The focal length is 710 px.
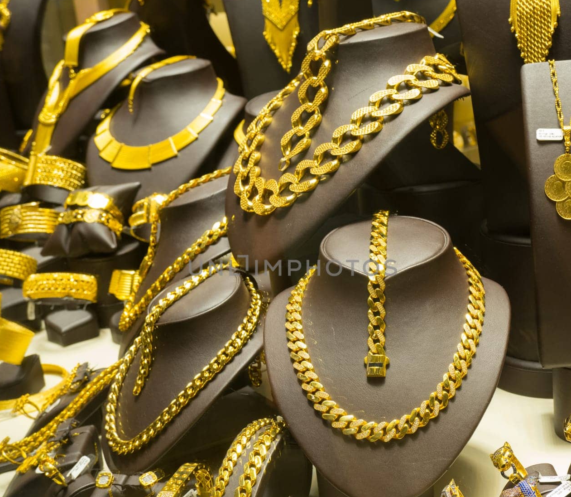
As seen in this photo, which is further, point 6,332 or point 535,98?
point 6,332

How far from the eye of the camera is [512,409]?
40.4 inches

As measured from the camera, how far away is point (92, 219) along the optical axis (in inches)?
55.3

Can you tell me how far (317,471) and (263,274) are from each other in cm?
37

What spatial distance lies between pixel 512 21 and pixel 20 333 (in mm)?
966

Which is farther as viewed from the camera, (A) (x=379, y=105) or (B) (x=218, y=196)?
(B) (x=218, y=196)

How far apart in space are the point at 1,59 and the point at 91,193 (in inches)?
30.6

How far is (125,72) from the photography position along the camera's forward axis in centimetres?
162

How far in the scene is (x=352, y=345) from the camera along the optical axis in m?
0.81

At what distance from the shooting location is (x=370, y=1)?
126 cm

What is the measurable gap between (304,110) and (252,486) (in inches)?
19.7

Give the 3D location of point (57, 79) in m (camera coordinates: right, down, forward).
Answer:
(-0.55, -0.41, 1.73)

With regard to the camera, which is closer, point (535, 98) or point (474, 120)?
point (535, 98)

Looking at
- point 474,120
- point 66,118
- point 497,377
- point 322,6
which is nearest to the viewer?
point 497,377

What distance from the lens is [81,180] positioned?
160 centimetres

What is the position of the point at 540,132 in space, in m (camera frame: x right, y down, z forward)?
(0.30, -0.14, 0.84)

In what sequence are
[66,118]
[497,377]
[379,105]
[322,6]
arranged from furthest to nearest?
[66,118]
[322,6]
[379,105]
[497,377]

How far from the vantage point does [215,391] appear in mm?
866

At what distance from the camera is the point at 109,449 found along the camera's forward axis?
37.8 inches

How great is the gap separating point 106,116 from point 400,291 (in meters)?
1.07

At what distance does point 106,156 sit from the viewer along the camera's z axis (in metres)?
1.56

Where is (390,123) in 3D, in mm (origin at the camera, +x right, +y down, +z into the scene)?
(131, -157, 889)

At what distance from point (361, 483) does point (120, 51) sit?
4.08 ft
